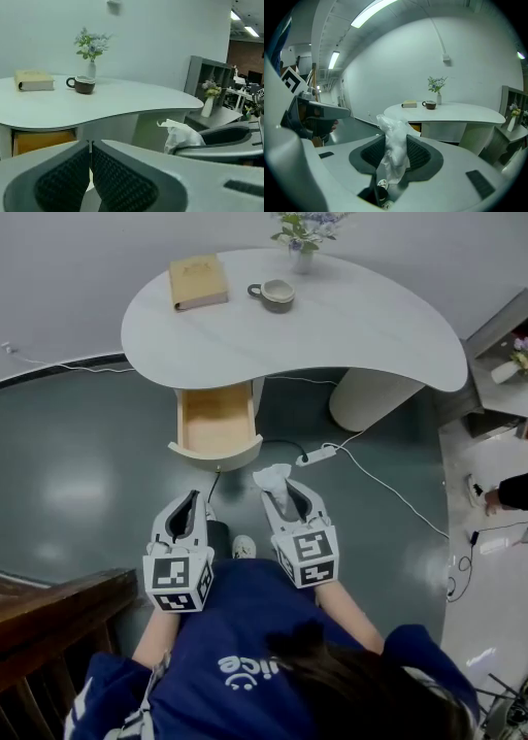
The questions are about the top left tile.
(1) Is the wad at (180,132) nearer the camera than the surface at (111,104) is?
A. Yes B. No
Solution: A
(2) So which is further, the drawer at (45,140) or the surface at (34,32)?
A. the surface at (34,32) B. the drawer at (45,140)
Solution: A
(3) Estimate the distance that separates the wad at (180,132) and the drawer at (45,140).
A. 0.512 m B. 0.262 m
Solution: A
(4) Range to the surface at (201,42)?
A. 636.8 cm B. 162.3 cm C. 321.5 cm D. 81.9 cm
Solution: B
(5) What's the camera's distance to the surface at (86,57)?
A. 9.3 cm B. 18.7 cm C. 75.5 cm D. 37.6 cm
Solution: C
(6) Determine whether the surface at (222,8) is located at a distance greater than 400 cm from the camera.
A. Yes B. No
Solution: B
